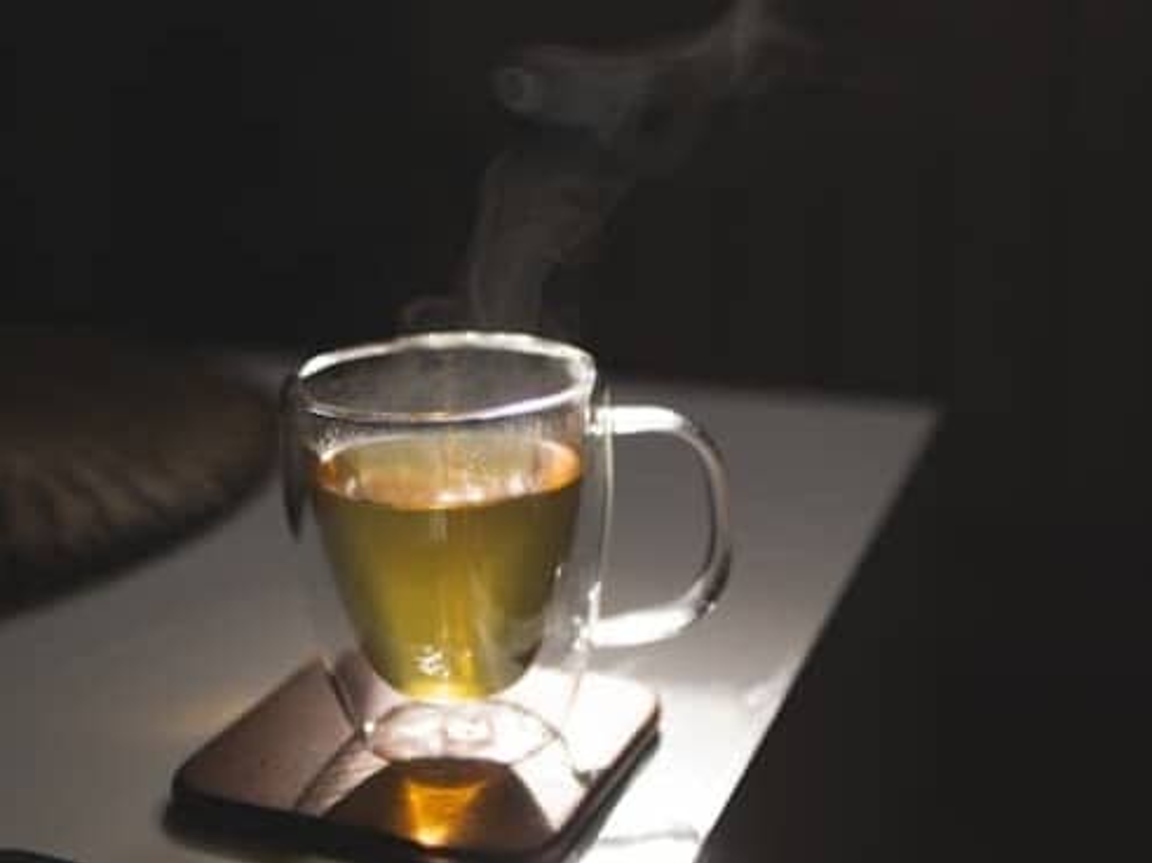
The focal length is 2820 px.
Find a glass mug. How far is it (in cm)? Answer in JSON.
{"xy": [468, 535], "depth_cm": 65.2}
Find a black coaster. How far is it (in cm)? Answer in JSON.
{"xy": [416, 796], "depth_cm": 64.7}
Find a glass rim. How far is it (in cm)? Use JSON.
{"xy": [446, 343], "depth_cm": 70.5}
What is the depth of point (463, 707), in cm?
69.9
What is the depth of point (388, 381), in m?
0.70
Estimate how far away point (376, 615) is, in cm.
67.3
